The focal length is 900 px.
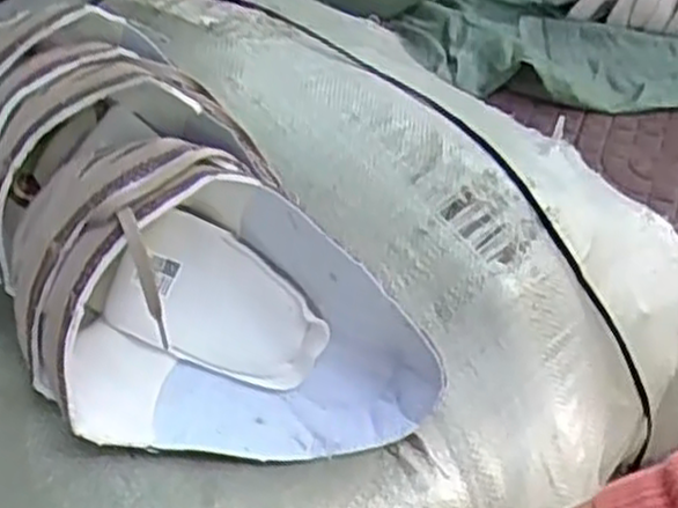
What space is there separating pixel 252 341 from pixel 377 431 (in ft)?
0.33

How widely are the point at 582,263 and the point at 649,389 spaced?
0.14m

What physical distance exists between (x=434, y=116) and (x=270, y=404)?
1.010 ft

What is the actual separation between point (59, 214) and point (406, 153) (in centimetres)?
30.5

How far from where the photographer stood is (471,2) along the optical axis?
1505 millimetres

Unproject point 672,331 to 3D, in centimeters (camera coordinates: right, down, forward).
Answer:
(28.1, 6.5, 76.3)

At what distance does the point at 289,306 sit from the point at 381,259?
0.384 feet

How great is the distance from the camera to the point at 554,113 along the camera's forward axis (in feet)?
4.68

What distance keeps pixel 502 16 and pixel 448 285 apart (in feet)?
3.19

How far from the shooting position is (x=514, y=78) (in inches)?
54.29

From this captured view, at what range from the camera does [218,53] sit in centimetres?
72.2

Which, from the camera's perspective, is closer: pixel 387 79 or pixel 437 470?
pixel 437 470

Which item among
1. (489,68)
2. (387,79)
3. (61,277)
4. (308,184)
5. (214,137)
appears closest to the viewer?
(61,277)

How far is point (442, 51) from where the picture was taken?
1.45 meters

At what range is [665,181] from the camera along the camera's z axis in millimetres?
1322

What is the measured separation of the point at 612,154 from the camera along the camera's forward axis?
1337mm

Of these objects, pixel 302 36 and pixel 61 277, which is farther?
pixel 302 36

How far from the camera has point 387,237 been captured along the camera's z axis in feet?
2.15

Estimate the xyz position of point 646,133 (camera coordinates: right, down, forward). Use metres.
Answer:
(0.461, -0.181, 1.368)

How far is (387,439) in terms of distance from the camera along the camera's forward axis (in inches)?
22.68

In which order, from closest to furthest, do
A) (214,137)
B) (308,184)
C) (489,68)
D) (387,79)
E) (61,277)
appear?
(61,277)
(214,137)
(308,184)
(387,79)
(489,68)

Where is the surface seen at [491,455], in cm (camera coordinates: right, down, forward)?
(10.1, 13.3, 59.5)

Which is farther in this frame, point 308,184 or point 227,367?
point 308,184
